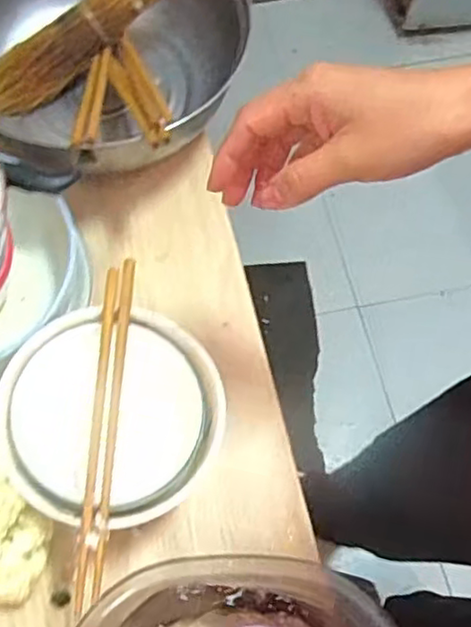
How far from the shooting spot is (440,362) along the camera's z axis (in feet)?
4.481

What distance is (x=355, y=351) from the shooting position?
1366 mm

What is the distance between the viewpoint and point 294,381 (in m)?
1.314

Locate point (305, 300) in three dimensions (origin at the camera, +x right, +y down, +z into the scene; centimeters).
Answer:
(14.3, -2.4, 138.1)

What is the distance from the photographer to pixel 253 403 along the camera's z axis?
0.536 meters

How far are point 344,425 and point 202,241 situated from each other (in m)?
0.785

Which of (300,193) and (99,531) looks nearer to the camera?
(300,193)

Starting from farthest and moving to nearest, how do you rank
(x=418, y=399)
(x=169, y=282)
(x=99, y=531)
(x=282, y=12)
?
1. (x=282, y=12)
2. (x=418, y=399)
3. (x=169, y=282)
4. (x=99, y=531)

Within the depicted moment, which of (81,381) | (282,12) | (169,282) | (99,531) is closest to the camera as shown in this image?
(99,531)

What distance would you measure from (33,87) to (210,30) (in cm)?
17.1

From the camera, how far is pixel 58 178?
49.9cm

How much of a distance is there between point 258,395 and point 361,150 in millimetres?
267

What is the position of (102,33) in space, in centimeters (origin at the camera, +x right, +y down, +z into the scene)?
(-11.9, -24.7, 60.5)

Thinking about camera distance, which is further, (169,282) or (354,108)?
(169,282)

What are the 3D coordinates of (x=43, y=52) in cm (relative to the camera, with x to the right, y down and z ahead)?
(-17.1, -23.0, 60.1)

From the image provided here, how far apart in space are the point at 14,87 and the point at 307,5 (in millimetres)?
1179

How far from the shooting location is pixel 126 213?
595mm

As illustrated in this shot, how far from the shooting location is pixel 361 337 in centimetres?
137.7

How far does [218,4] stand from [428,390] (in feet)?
3.080

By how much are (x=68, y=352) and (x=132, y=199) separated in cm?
16.6

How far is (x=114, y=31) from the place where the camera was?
1.997 feet

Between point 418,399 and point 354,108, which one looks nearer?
point 354,108

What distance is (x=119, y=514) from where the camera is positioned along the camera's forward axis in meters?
0.418
